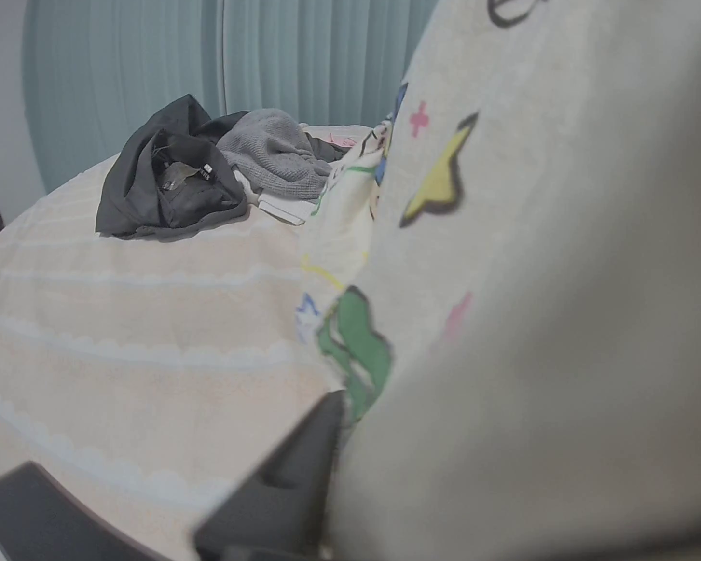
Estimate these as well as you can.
Please report the distance between the lens and point (179, 335). Use mm.
150 mm

Tell me how far it is between point (159, 297) and point (173, 322). Use mm.
37 mm

depth of point (173, 322)
Use mm.
158 mm

Depth reading at point (277, 293)? Use mm.
180 mm

Quick one: depth of point (182, 384)? Use mm.
123 mm

how far away is point (322, 82) from the camera in this shot
Use mm.
1106 mm

From the camera's viewpoint, is point (324, 55) closer in than point (159, 297)? (Y/N)
N

